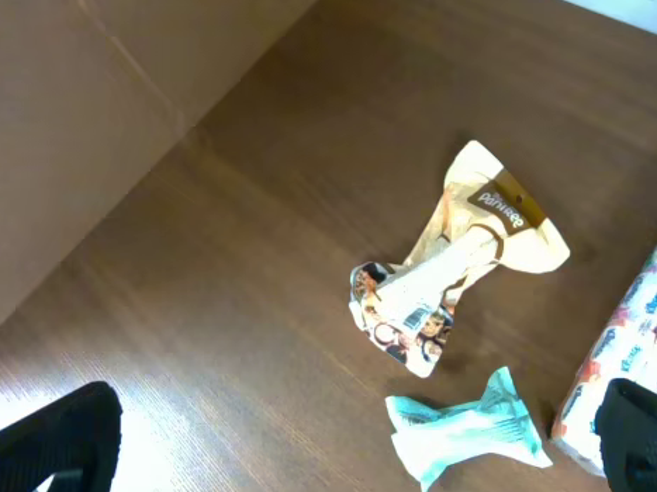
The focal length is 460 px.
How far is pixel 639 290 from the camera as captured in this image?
0.344m

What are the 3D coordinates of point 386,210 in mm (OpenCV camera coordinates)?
(64, -39, 499)

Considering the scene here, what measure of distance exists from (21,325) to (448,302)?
1.608ft

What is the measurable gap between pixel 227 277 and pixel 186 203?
12.0 centimetres

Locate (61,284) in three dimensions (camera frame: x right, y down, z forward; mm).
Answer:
(-315, 46, 575)

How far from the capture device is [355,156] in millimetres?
537

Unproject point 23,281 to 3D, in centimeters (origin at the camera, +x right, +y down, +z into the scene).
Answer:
(-35.2, 4.2, 56.6)

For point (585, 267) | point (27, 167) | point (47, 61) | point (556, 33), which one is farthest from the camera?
point (556, 33)

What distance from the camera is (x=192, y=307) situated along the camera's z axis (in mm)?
516

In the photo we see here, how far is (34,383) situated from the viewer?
531mm

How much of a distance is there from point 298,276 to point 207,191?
0.556 feet

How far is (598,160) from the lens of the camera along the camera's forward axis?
458 mm

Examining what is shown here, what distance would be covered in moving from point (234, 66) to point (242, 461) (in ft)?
1.563

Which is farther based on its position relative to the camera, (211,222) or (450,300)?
(211,222)

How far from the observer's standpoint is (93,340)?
533 millimetres

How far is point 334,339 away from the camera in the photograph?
1.506 feet

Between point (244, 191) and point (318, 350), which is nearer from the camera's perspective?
point (318, 350)

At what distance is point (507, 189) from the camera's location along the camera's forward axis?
443 mm

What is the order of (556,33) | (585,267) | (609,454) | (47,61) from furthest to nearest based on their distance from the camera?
(556,33) > (47,61) > (585,267) > (609,454)

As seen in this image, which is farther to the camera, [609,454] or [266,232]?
[266,232]

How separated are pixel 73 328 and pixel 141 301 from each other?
0.084 metres

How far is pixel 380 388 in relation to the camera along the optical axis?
429 millimetres

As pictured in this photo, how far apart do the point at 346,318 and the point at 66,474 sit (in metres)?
0.398
